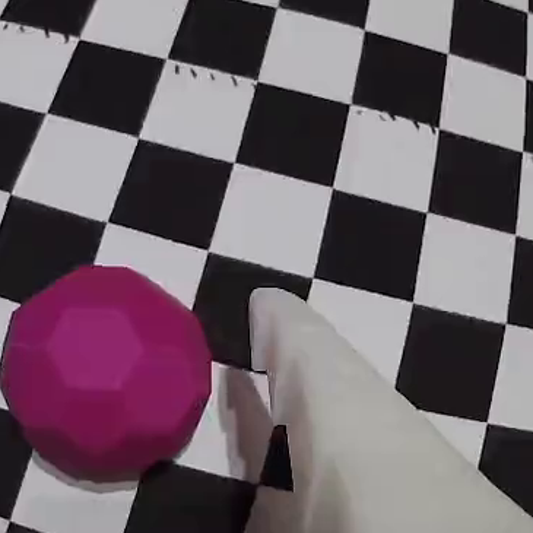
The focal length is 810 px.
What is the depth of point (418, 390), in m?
0.139
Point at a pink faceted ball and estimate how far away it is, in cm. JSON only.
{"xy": [104, 373], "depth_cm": 11.0}
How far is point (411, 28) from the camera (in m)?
0.174
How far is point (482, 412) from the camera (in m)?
0.136
